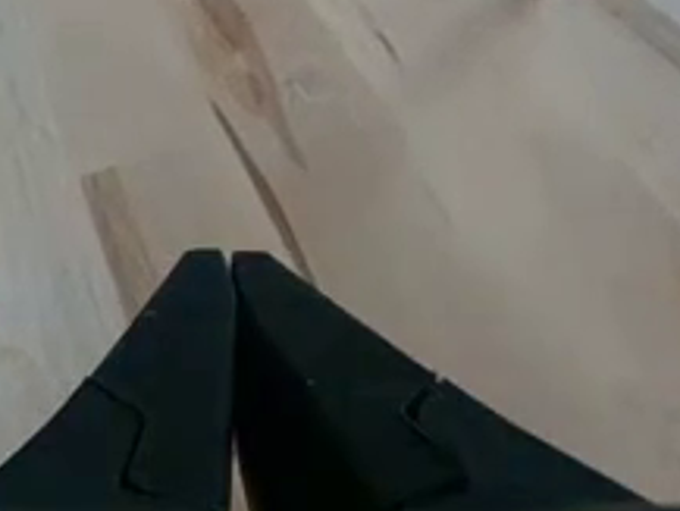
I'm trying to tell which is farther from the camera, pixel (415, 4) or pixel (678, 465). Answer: pixel (415, 4)
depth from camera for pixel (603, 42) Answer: 30cm
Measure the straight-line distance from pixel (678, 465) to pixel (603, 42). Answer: 13cm
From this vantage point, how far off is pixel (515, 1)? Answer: 32cm
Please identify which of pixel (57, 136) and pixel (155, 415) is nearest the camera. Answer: pixel (155, 415)
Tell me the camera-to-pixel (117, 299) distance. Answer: 25cm
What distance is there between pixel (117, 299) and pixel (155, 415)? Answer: 19cm
